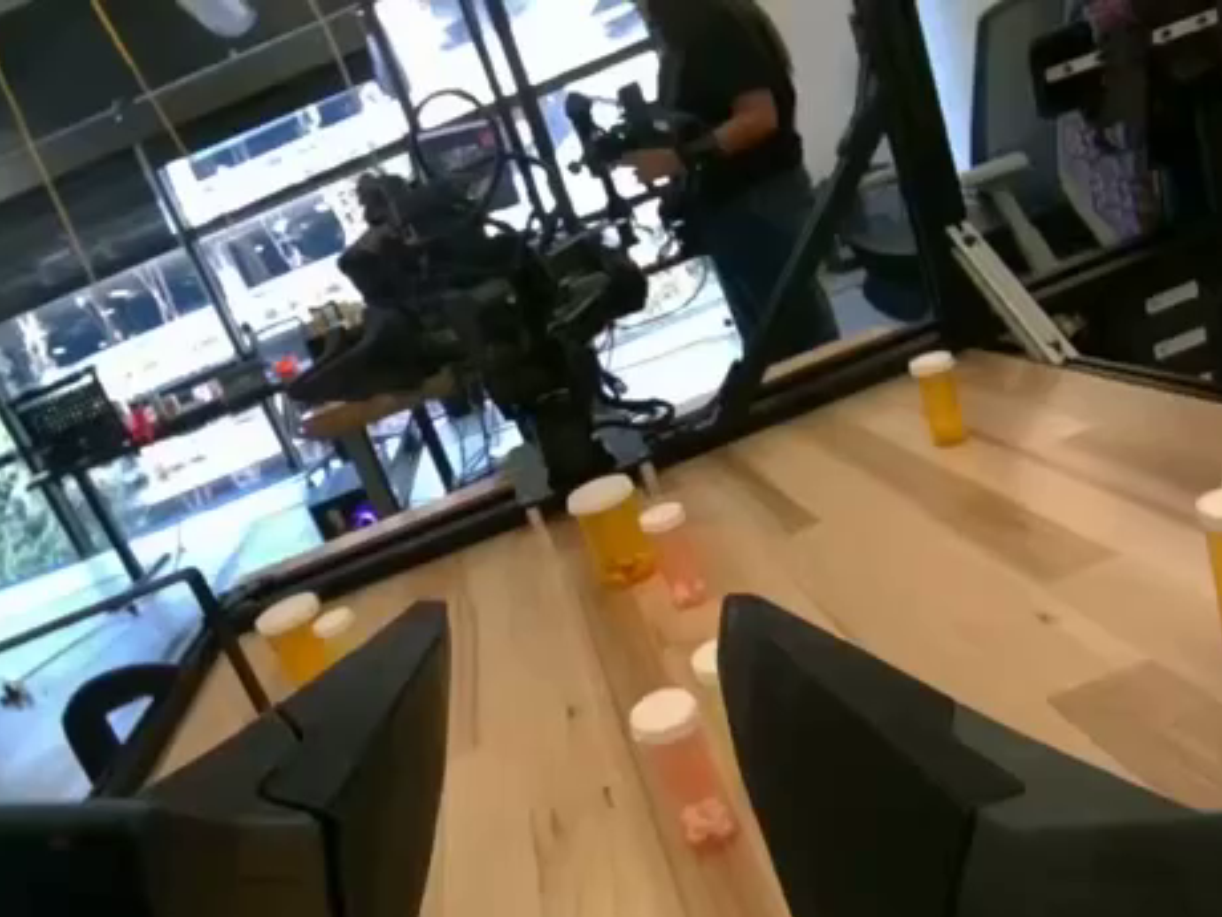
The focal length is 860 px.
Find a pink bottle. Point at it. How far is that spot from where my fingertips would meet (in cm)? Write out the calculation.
Where the fingertips would meet: pixel (582, 637), depth ≈ 11.0 cm
Pink bottle: pixel (668, 732), depth ≈ 32.3 cm
Forward = object depth - fingertip depth = 32.3 - 11.0 = 21.3 cm
Right of the fingertips ≈ 5.2 cm
Down from the fingertips ≈ 7.3 cm
Straight-line distance = √(forward² + right² + down²) = √(21.3² + 5.2² + 7.3²) = 23.1 cm
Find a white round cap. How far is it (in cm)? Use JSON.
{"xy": [596, 495], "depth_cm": 58.2}
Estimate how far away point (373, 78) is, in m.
3.620
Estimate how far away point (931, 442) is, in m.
0.610
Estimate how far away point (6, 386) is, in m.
3.869
